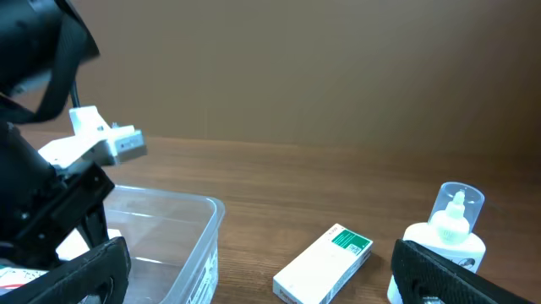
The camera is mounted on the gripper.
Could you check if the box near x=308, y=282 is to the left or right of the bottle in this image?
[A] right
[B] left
B
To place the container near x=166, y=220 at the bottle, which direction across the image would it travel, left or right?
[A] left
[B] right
B
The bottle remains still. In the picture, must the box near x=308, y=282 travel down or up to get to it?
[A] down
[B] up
B
